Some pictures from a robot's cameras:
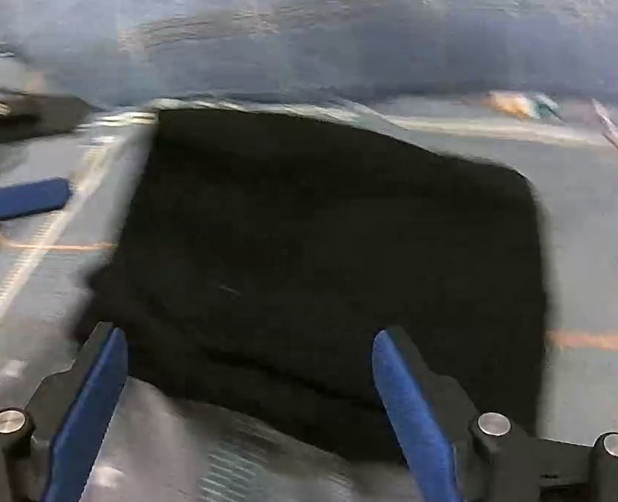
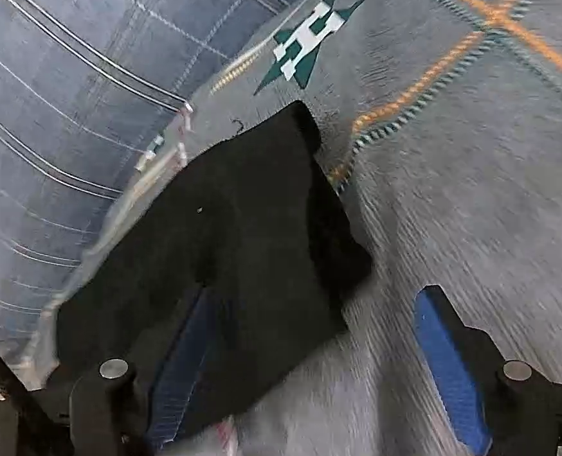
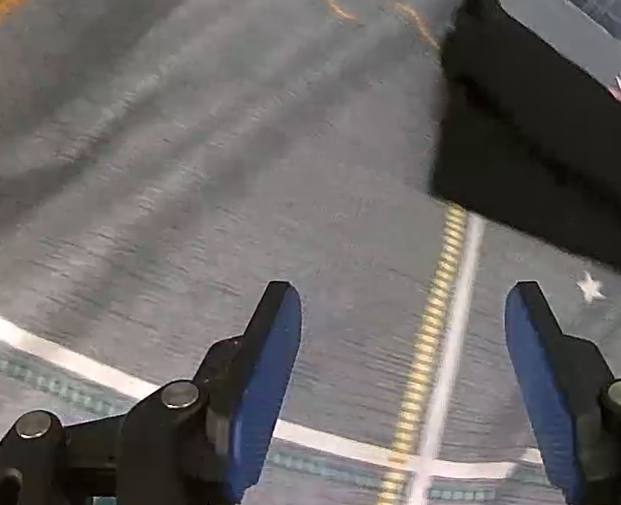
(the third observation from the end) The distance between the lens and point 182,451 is 19 centimetres.
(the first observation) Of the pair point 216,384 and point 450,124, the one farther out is point 450,124.
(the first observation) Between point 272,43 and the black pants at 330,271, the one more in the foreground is the black pants at 330,271.
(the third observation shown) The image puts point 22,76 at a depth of 14 centimetres.
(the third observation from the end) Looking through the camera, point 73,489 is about 7 centimetres away.
